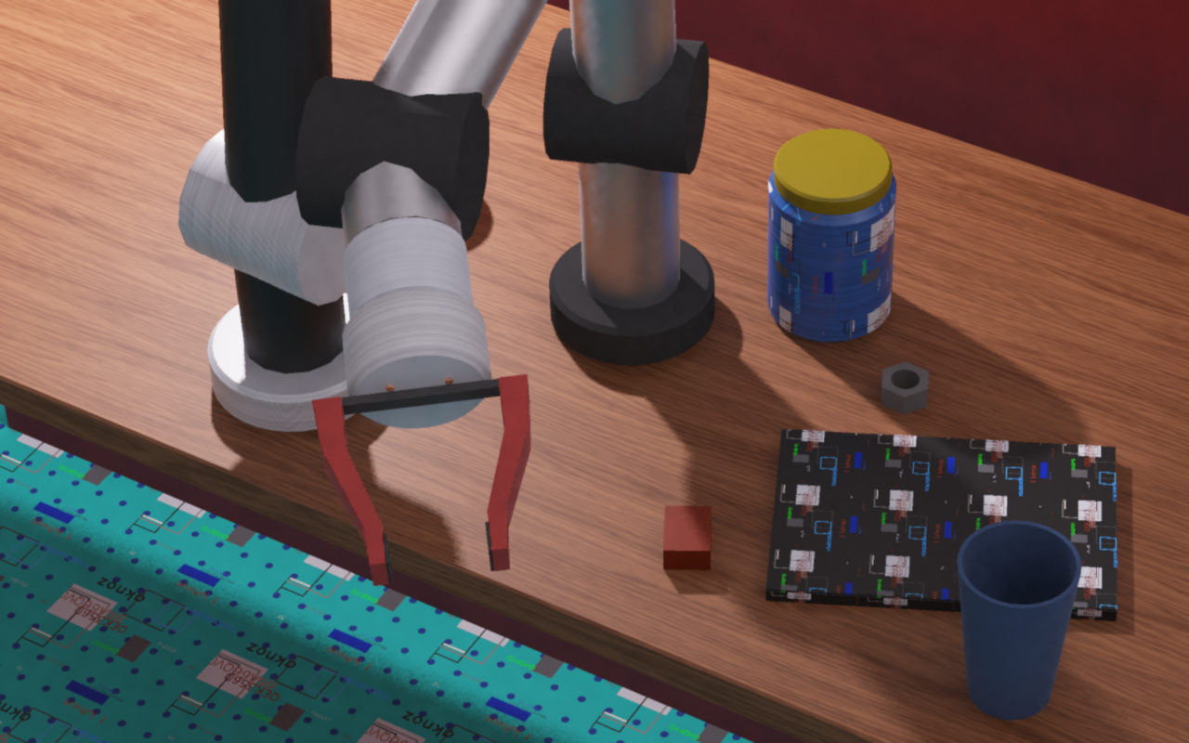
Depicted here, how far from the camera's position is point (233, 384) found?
7.633 ft

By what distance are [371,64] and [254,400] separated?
431 mm

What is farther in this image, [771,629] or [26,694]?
[26,694]

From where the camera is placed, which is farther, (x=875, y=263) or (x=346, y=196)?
(x=875, y=263)

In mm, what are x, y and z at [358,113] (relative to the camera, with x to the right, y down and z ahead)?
(-141, -153, 1996)

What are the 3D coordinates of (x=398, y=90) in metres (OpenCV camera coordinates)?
(-0.118, -0.168, 2.009)

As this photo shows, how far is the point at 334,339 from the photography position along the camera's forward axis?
7.652 feet

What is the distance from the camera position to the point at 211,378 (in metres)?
2.372

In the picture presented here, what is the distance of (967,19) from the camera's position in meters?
2.615

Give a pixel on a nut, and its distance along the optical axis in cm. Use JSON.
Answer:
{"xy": [907, 380], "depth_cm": 235.0}

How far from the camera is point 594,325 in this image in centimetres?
236.2

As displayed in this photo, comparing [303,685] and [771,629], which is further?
[303,685]

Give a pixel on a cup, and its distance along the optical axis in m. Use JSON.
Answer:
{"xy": [1015, 614], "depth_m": 2.040}

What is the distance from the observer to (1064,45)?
2578 millimetres

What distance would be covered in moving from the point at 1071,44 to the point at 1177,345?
1.006 feet

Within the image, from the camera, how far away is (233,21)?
2162 mm

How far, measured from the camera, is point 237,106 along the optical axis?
7.216ft

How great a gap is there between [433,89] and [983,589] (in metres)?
0.470

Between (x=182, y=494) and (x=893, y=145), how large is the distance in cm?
126.3
